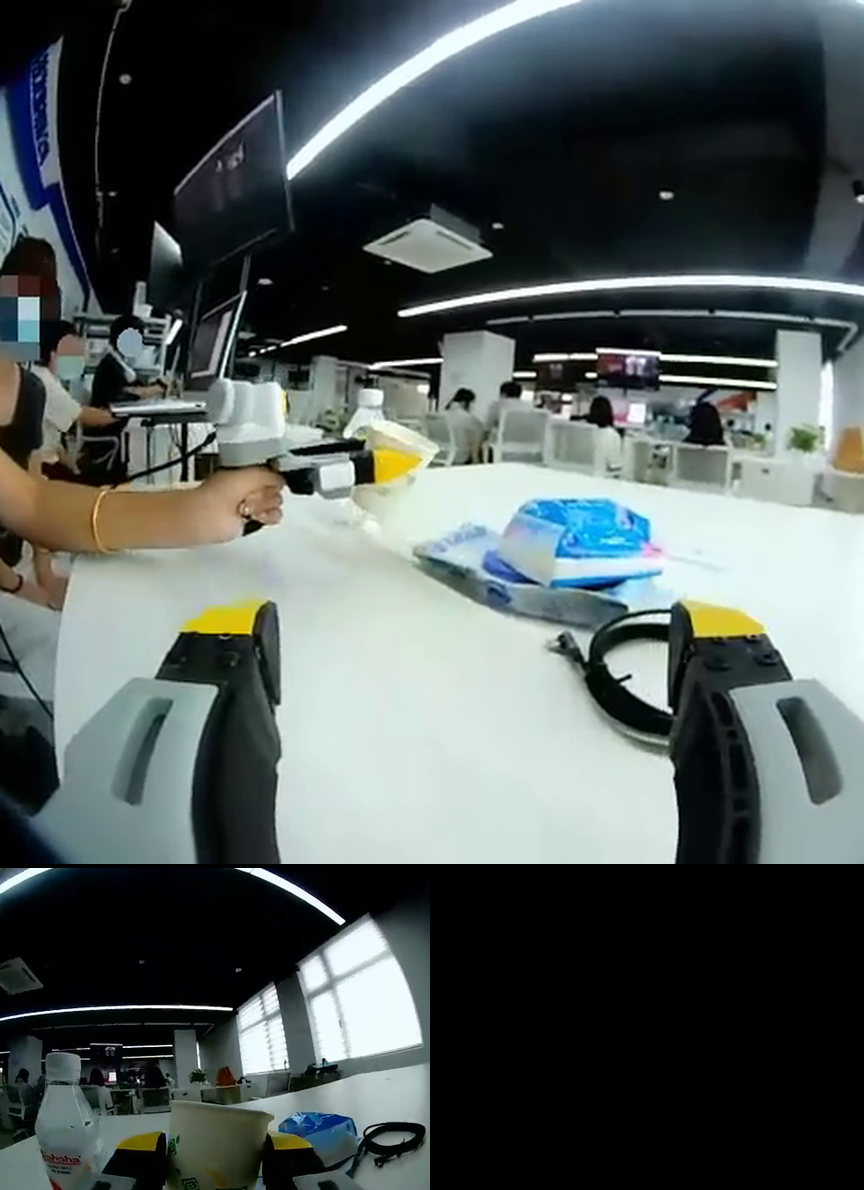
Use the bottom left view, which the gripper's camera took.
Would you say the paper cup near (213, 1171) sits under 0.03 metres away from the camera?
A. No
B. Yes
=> A.
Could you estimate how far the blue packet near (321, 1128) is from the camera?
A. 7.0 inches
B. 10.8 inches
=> A.
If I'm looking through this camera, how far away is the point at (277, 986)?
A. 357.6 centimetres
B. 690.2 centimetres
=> A.
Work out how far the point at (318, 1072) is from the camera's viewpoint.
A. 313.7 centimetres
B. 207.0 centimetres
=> B.
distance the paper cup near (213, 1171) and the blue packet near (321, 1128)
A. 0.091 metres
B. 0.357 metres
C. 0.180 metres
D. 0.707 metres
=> C.
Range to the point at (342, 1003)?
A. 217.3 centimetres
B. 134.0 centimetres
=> A.
